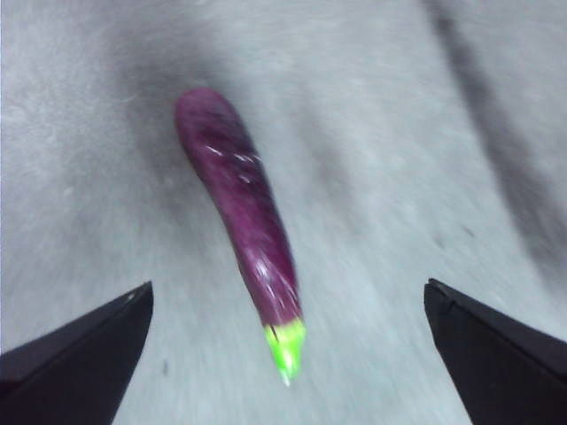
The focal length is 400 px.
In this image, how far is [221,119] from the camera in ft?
0.75

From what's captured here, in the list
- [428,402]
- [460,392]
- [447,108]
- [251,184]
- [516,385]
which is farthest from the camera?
[447,108]

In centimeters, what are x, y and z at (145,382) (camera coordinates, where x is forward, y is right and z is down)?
(22.8, -8.1, 9.5)

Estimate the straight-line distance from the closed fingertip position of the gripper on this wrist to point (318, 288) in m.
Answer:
0.13

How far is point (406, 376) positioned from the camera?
258mm

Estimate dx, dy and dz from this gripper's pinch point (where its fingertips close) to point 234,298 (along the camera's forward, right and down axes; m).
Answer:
(0.115, -0.034, 0.026)

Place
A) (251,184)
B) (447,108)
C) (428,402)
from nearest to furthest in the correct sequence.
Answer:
(251,184) → (428,402) → (447,108)

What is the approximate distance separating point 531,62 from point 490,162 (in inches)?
3.78

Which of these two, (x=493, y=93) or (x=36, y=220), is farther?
(x=493, y=93)

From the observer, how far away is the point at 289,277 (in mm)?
225

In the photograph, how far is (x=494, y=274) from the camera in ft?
0.92

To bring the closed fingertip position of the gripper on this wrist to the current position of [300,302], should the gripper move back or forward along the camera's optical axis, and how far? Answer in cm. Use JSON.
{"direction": "forward", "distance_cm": 12.2}

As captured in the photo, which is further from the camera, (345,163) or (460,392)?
(345,163)

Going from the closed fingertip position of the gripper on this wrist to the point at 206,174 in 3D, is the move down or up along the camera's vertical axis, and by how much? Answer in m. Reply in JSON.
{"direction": "up", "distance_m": 0.048}

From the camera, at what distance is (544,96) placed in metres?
0.32

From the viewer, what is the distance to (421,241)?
276mm

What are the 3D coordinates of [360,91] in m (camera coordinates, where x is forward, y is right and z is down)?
(0.289, 0.050, -0.087)

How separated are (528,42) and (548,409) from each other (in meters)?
0.33

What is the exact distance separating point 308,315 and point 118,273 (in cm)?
11.7

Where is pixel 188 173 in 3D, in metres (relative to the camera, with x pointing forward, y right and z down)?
(0.255, -0.065, -0.025)

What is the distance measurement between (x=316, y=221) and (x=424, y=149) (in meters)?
0.10

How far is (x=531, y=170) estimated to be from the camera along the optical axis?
30.1 centimetres

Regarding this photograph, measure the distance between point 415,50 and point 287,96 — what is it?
108 mm

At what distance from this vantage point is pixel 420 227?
0.28 m

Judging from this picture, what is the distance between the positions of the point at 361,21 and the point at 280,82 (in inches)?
3.23

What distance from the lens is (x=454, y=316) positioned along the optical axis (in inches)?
4.47

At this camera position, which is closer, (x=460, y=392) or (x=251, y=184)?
(x=460, y=392)
